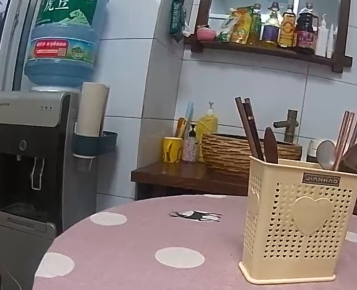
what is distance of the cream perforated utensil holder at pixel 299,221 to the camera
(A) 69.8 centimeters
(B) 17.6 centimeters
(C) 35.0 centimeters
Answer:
C
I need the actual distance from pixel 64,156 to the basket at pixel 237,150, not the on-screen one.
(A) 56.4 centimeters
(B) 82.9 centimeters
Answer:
A
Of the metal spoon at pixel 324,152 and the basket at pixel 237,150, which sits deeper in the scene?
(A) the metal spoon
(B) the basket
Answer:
B
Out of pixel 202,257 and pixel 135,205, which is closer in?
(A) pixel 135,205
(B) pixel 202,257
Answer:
B
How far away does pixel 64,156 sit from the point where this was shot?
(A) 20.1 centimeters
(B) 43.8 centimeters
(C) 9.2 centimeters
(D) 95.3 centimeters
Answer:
D
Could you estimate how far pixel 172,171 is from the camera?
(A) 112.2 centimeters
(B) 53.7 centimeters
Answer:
A
